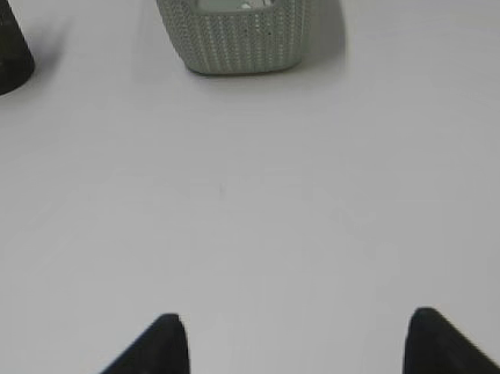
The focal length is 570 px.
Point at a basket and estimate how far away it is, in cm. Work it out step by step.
Position in the image: (239, 33)
Edge pixels: (165, 27), (309, 27)
Size in pixels = 309 - 165 = 144 px
Actual size: about 12.7 cm
Distance = focal length * actual size / size in pixels = 570 * 12.7 / 144 = 50.3 cm
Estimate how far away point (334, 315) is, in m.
0.381
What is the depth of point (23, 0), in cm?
62.3
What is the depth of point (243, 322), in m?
0.379
